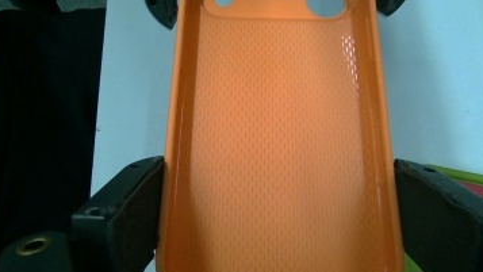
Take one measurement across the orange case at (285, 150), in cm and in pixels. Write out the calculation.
Physical size ≈ 6.7 cm
Edge pixels: (167, 150), (390, 150)
Size in pixels = 390 - 167 = 223 px
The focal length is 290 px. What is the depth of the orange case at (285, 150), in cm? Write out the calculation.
Depth = focal length · physical size / size in pixels = 290 · 6.7 / 223 = 8.7 cm
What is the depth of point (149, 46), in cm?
21.5
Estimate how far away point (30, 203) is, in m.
0.240
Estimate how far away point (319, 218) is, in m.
0.088
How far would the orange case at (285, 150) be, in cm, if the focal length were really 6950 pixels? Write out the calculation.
Depth = focal length · physical size / size in pixels = 6950 · 6.7 / 223 = 208.8 cm
